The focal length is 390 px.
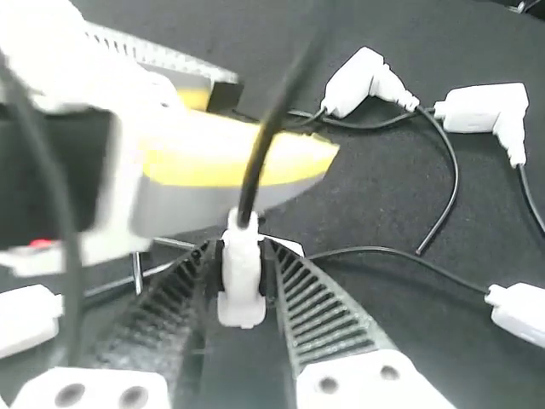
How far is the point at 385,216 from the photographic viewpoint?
0.250m

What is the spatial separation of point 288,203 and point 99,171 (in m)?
0.179

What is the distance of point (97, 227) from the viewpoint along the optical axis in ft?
0.304

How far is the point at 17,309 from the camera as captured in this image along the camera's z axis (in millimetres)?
211

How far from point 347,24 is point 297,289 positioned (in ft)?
1.053

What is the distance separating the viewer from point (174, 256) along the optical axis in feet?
0.789

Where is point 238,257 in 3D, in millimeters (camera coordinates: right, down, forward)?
(-9, 18, 117)

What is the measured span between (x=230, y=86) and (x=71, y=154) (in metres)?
0.075

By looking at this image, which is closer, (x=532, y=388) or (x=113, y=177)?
(x=113, y=177)

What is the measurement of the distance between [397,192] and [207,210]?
0.187m

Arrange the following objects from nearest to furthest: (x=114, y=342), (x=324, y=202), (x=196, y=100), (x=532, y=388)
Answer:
(x=114, y=342), (x=196, y=100), (x=532, y=388), (x=324, y=202)

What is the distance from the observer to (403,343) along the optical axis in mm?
210

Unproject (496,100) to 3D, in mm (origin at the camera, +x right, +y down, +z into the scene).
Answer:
(155, -66, 263)

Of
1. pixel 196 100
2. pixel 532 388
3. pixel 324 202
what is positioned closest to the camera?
pixel 196 100

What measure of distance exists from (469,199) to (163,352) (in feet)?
0.765

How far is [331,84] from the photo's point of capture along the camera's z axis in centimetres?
28.8

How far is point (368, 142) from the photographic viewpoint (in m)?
0.283

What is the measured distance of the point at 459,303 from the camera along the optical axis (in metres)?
0.220

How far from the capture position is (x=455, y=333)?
0.694ft

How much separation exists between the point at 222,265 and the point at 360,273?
5.14 inches

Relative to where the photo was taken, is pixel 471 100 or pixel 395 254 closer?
pixel 395 254

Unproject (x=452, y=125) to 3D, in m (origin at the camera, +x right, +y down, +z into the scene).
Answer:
(0.133, -0.052, 0.279)
